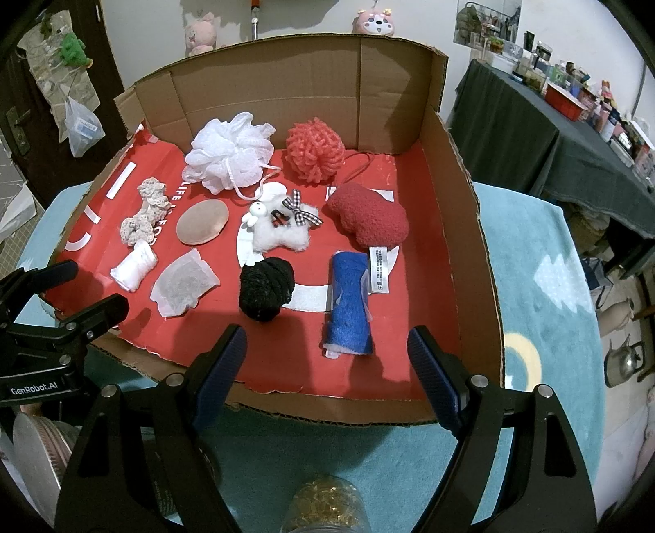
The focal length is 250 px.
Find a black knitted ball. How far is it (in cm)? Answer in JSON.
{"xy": [267, 283], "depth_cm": 15.5}
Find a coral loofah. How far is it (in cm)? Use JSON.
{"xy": [315, 150], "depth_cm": 20.5}
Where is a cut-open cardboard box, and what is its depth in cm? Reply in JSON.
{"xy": [378, 89], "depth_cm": 20.3}
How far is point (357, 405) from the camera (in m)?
0.126
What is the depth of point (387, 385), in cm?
14.3
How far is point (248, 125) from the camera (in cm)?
21.8
